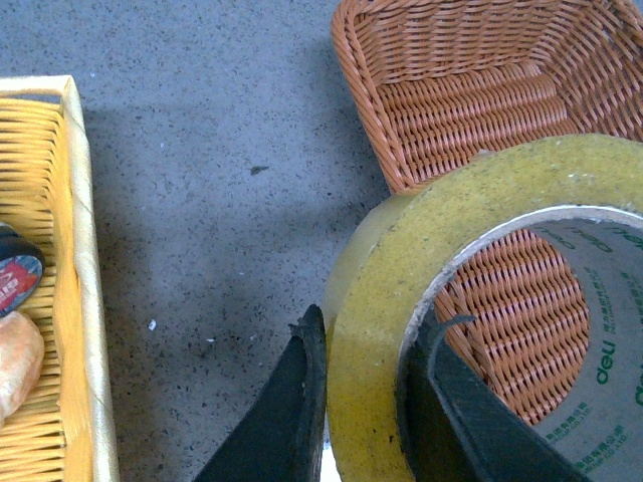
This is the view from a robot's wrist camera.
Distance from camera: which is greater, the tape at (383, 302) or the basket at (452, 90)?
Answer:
basket
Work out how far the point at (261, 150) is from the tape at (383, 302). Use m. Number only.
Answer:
0.231
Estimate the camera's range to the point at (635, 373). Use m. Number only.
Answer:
0.115
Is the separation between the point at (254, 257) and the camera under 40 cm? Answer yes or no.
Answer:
Yes.
